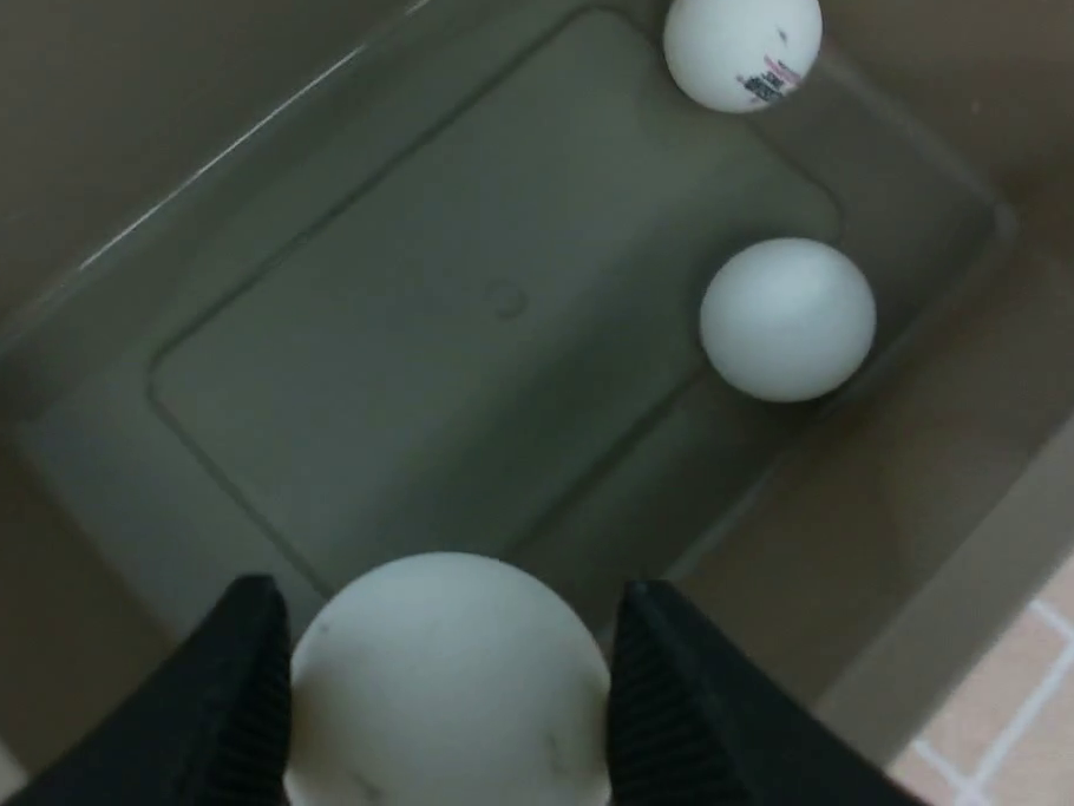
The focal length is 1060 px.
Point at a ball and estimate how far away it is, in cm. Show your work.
Pixel: (787, 302)
Endpoints: (700, 320), (875, 320)
Size in pixels = 875 - 700 = 175 px
Real size ≈ 4.4 cm
Distance from the camera = focal length × real size / size in pixels = 1060 × 4.4 / 175 = 26.7 cm
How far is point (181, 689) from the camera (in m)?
0.09
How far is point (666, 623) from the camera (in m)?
0.10
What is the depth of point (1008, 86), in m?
0.28
